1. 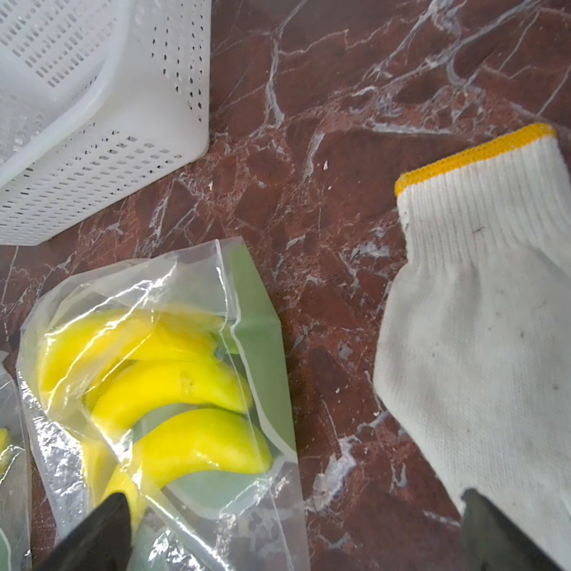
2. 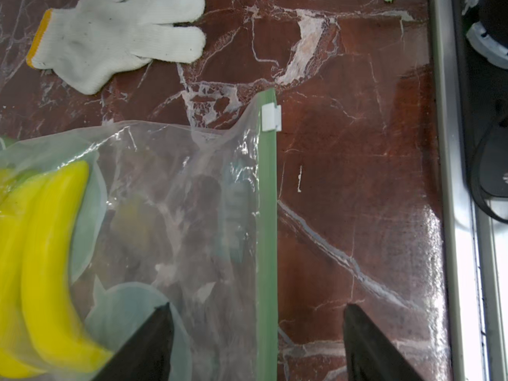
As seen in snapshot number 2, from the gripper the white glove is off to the left.
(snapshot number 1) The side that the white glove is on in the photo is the right.
